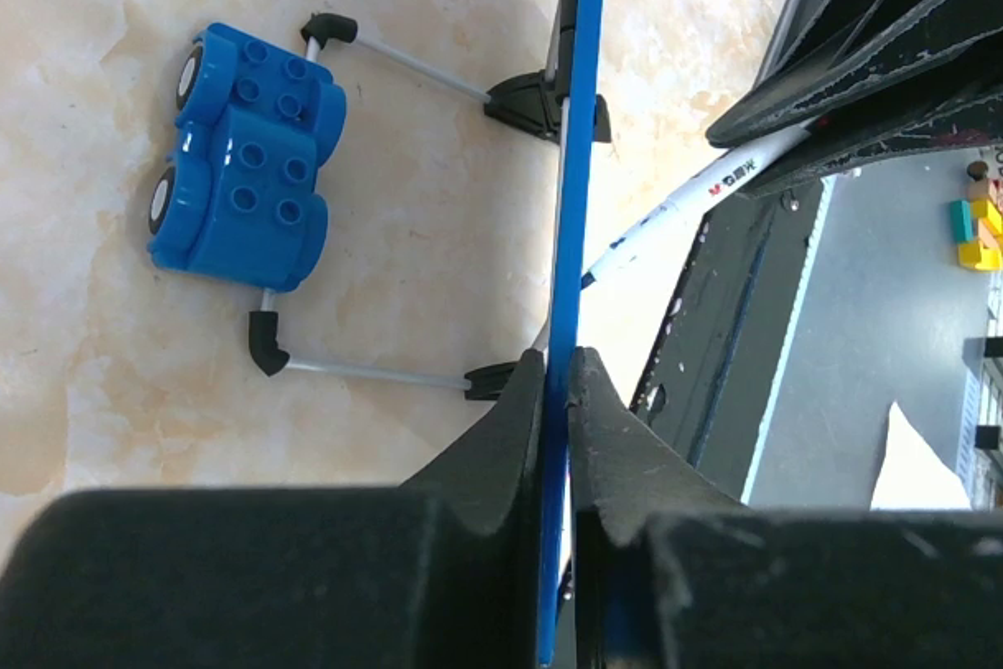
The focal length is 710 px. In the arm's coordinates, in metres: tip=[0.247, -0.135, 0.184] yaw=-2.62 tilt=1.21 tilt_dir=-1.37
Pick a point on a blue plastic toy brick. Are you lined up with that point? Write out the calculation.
Blue plastic toy brick: pixel (241, 216)
Going straight down, the gripper lands at: (271, 395)
Error right in the image ≈ -0.031 m
Error up in the image ≈ 0.057 m
Image right, in the arm's axes = (cos(yaw), sin(yaw)) = (cos(-2.62), sin(-2.62)) = (-0.867, -0.498)
Image up, in the arm's axes = (-sin(yaw), cos(yaw)) = (0.498, -0.867)
Move = error right × image right + error up × image up = -0.031 × (-0.867, -0.498) + 0.057 × (0.498, -0.867) = (0.055, -0.034) m
Target = tip + move = (0.247, -0.135) + (0.055, -0.034) = (0.302, -0.169) m
Distance to move = √(0.055² + (-0.034)²) = 0.065 m
Lined up (within 0.02 m)? 0.065 ≥ 0.02, so no
